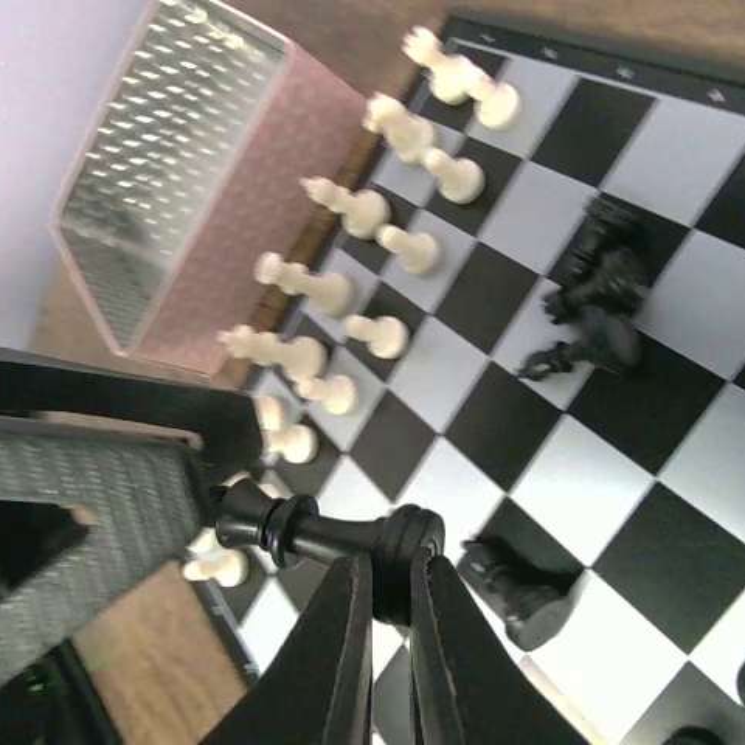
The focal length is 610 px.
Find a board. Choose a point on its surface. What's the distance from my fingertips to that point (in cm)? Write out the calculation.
Where the fingertips would meet: pixel (390, 591), depth ≈ 9.5 cm
Board: pixel (702, 485), depth ≈ 15.6 cm
Forward = object depth - fingertip depth = 15.6 - 9.5 = 6.1 cm
Right of the fingertips ≈ 8.2 cm
Down from the fingertips ≈ -0.5 cm
Distance = √(forward² + right² + down²) = √(6.1² + 8.2² + (-0.5)²) = 10.2 cm
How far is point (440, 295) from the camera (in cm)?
22.2
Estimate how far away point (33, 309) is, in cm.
56.9
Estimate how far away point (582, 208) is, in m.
0.192
